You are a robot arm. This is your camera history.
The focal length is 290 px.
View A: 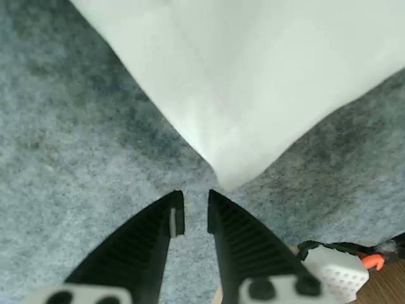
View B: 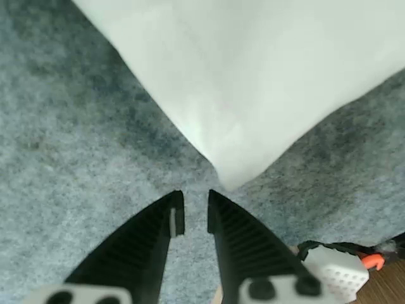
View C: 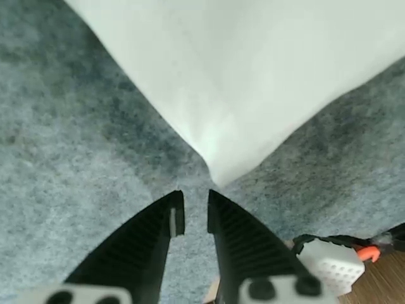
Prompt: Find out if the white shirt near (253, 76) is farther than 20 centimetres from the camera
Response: no

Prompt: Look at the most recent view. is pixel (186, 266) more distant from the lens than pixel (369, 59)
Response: yes

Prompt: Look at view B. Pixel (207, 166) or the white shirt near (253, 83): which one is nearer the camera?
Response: the white shirt near (253, 83)

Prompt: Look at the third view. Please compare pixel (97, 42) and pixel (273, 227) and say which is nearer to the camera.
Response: pixel (97, 42)

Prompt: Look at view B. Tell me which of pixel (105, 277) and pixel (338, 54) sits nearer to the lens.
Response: pixel (105, 277)

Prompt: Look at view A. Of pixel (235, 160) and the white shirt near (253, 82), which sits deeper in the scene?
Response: pixel (235, 160)

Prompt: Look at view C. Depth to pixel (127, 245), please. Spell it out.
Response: nine centimetres

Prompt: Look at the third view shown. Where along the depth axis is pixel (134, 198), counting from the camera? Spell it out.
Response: thirteen centimetres

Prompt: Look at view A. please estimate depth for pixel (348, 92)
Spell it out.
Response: eleven centimetres

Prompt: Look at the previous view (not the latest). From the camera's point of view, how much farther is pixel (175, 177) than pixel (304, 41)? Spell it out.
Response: three centimetres

